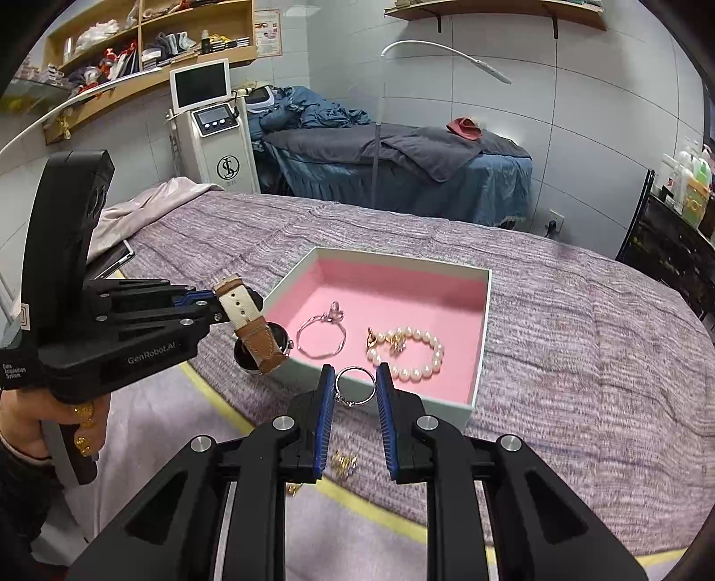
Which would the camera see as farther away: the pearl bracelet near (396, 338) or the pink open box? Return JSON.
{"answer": "pink open box"}
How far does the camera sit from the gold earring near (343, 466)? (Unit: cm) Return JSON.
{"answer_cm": 17.1}
